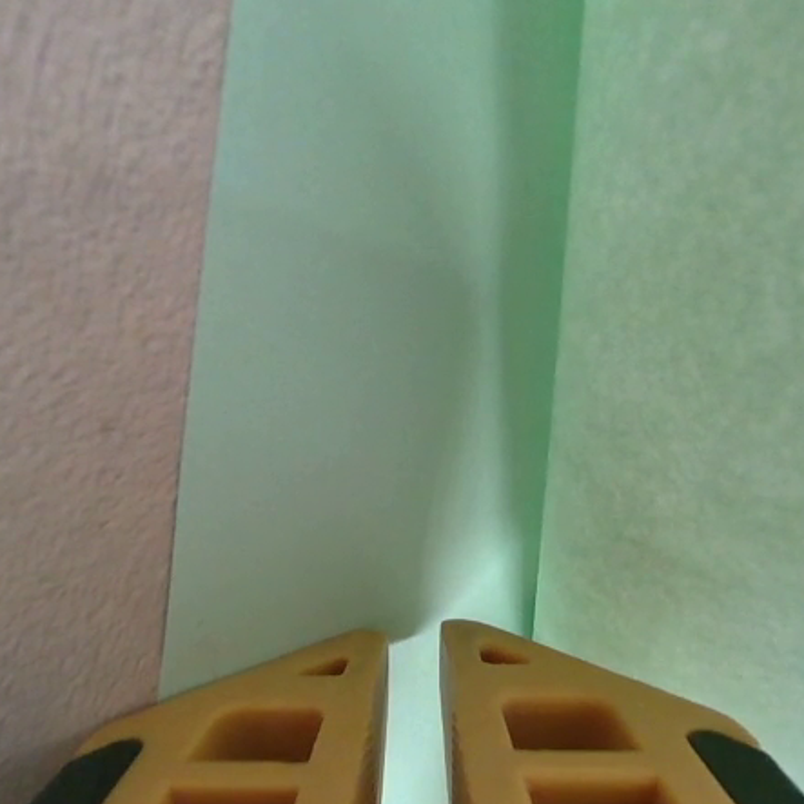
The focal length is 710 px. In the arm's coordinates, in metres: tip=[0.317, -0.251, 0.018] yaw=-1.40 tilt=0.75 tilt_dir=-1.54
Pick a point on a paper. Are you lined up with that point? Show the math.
Paper: pixel (362, 489)
Spot straight below the gripper: (393, 640)
Gap right in the image ≈ -0.004 m
Gap up in the image ≈ 0.029 m
Image right, in the arm's axes = (cos(yaw), sin(yaw)) = (cos(-1.40), sin(-1.40)) = (0.170, -0.985)
Image up, in the arm's axes = (-sin(yaw), cos(yaw)) = (0.985, 0.170)
Move = gap right · image right + gap up · image up = -0.004 · (0.170, -0.985) + 0.029 · (0.985, 0.170) = (0.028, 0.009) m
Goal = tip + move = (0.317, -0.251) + (0.028, 0.009) = (0.345, -0.242) m
Distance to move = √(0.028² + 0.009²) = 0.029 m
Lined up (within 0.02 m)? 0.029 ≥ 0.02, so no
